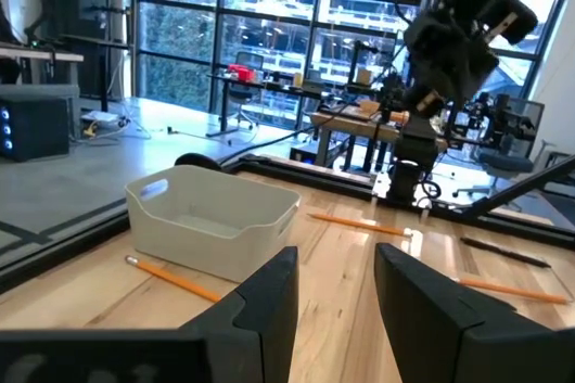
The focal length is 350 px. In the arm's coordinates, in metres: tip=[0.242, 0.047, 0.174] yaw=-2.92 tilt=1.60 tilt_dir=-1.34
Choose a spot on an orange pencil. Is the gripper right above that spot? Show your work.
Orange pencil: at (180, 281)
Spot straight below the gripper: below the image
Error right in the image ≈ -0.117 m
Error up in the image ≈ 0.242 m
Image right, in the arm's axes = (cos(yaw), sin(yaw)) = (cos(-2.92), sin(-2.92)) = (-0.976, -0.220)
Image up, in the arm's axes = (-sin(yaw), cos(yaw)) = (0.220, -0.976)
Move = error right × image right + error up × image up = -0.117 × (-0.976, -0.220) + 0.242 × (0.220, -0.976) = (0.167, -0.210) m
Target = tip + move = (0.242, 0.047) + (0.167, -0.210) = (0.409, -0.163) m
Distance to move = √(0.167² + (-0.210)²) = 0.268 m
Lined up (within 0.02 m)? 0.268 ≥ 0.02, so no
